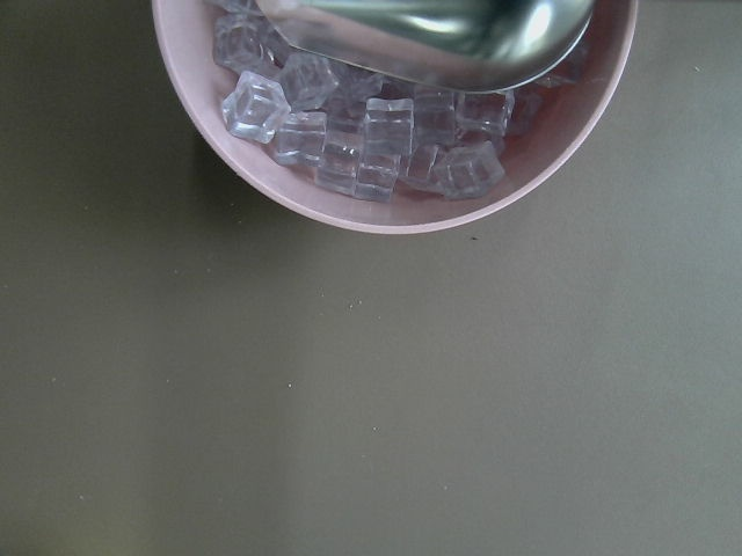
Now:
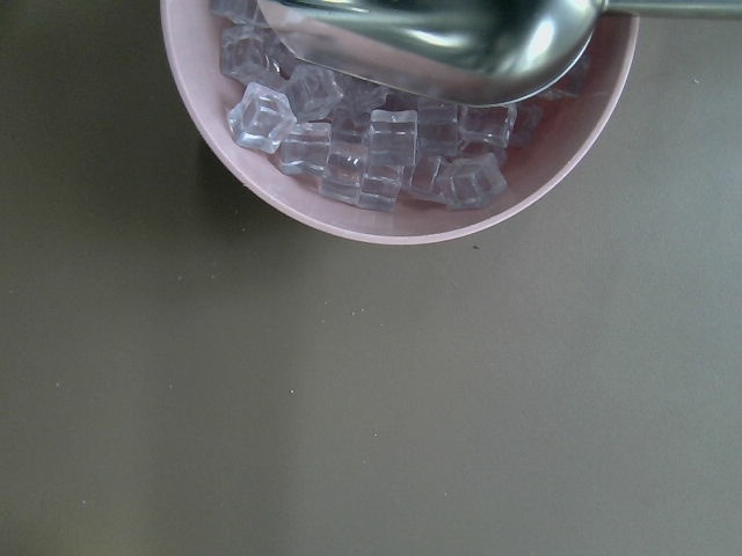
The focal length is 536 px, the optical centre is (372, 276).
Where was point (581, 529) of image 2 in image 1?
[582, 522]
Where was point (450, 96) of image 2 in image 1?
[447, 83]
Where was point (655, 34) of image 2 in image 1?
[655, 18]
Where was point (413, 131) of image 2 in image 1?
[409, 119]
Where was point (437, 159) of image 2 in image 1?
[434, 148]
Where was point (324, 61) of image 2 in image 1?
[318, 49]
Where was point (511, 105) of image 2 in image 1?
[509, 92]
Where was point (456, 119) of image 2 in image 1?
[453, 107]
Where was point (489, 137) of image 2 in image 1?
[487, 124]
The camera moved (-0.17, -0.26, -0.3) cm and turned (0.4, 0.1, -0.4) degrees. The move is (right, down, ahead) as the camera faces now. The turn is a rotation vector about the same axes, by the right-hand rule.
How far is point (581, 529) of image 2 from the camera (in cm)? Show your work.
In image 1: (582, 522)
Lens distortion: small
Without the rotation = (582, 522) rotated by (-0.4, -0.1, 0.4) degrees = (580, 528)
Parallax in x = 580 - 581 = -1 px, too small to triangulate
Depth by eye ≈ 34.8 cm
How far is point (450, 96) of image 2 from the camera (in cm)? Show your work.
In image 1: (447, 83)
Lens distortion: small
Without the rotation = (447, 83) rotated by (-0.4, -0.1, 0.4) degrees = (447, 88)
Parallax in y = 88 - 96 = -8 px, too small to triangulate
Depth by eye ≈ 23.8 cm
